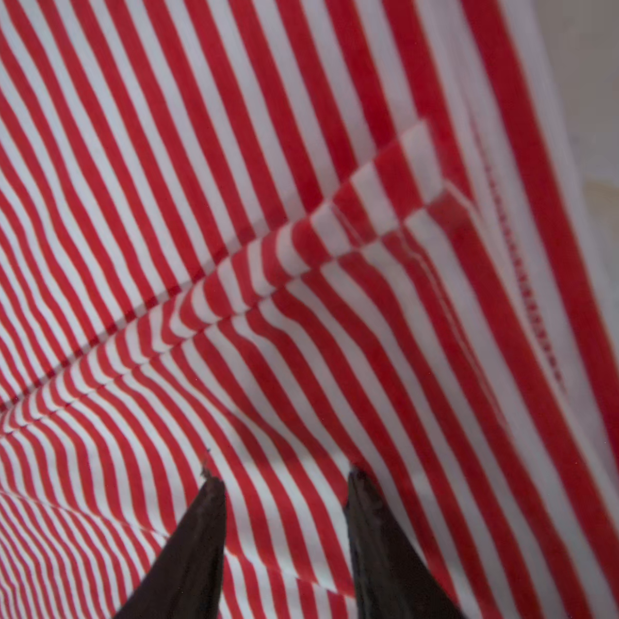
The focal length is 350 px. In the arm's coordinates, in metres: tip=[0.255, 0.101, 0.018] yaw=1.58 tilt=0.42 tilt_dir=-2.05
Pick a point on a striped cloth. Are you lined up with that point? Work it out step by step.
Striped cloth: at (180, 235)
Where the gripper would land: (291, 475)
Error right in the picture ~ -0.031 m
Error up in the picture ~ 0.063 m
Picture right, in the arm's axes = (cos(yaw), sin(yaw)) = (cos(1.58), sin(1.58)) = (-0.009, 1.000)
Picture up, in the arm's axes = (-sin(yaw), cos(yaw)) = (-1.000, -0.009)
Move = error right * picture right + error up * picture up = -0.031 * (-0.009, 1.000) + 0.063 * (-1.000, -0.009) = (-0.063, -0.032) m
New position = tip + move = (0.255, 0.101) + (-0.063, -0.032) = (0.192, 0.069) m
Length of the move = sqrt((-0.063)**2 + (-0.032)**2) = 0.071 m
Lined up (within 0.02 m)? 0.071 >= 0.02, so no
